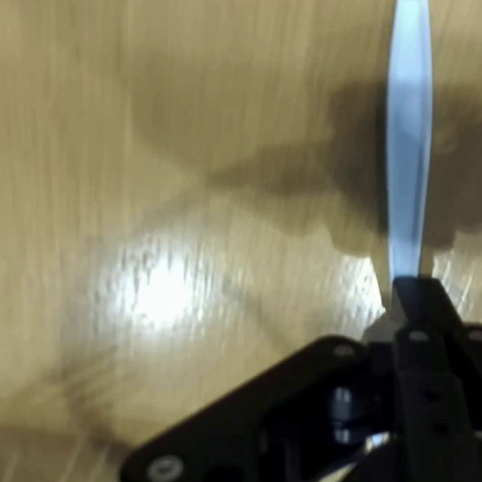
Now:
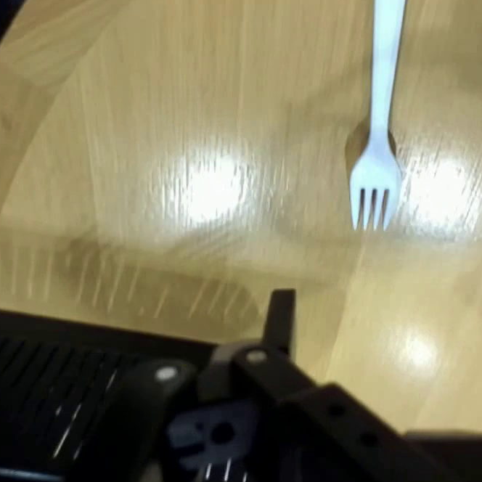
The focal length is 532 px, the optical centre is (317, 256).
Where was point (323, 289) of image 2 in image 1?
hidden
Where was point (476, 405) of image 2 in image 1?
out of view
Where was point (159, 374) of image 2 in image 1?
on the gripper
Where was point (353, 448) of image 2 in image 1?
on the gripper
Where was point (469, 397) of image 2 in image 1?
out of view
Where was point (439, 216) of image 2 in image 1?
hidden
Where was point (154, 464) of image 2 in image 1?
on the gripper
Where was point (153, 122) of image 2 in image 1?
out of view
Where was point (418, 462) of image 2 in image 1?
on the gripper
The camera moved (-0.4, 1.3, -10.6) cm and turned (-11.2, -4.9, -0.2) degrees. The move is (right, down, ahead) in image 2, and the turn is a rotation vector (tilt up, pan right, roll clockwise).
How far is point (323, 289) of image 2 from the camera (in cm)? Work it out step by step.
Same point in image 1: hidden, so can't triangulate
Depth by eye ≈ 32.5 cm
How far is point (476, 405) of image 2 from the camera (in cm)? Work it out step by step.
Same point in image 1: out of view, so can't triangulate
Depth by eye ≈ 38.7 cm
